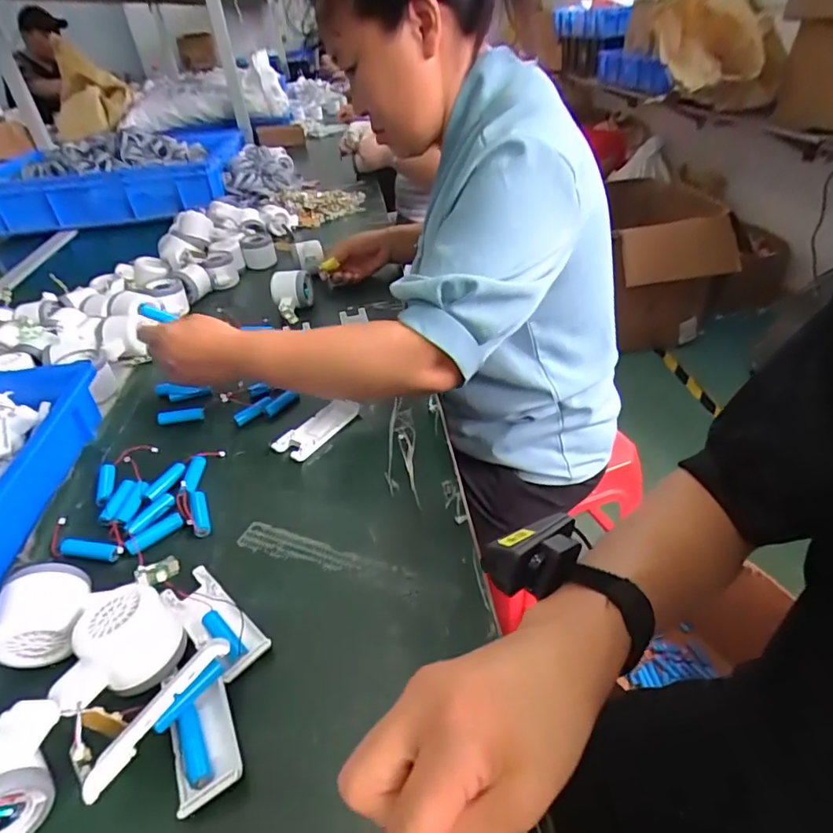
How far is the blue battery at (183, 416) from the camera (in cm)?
60.9
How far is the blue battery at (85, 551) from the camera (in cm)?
46.3
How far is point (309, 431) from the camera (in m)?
0.573
